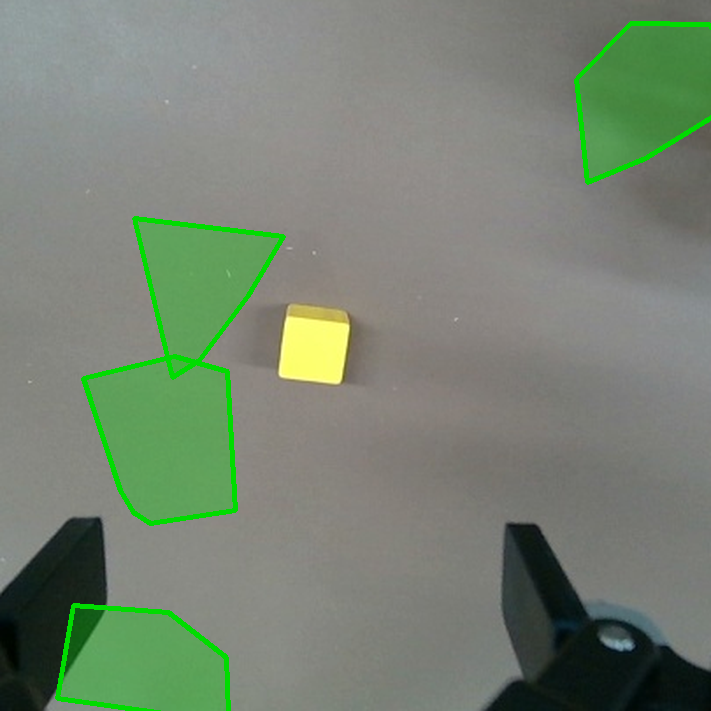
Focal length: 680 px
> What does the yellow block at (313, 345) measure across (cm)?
5.2 cm
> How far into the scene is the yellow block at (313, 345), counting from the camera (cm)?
52.9 cm
